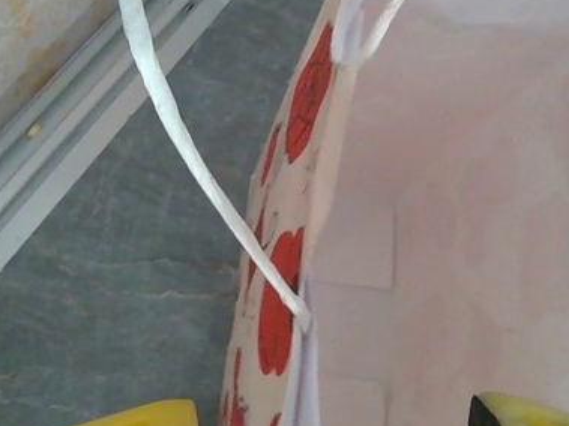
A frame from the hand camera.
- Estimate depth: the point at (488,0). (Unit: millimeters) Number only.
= 218
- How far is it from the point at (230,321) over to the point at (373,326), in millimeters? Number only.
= 100
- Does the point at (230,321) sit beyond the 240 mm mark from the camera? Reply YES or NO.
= YES.
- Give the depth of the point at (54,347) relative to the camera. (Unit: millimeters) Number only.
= 375
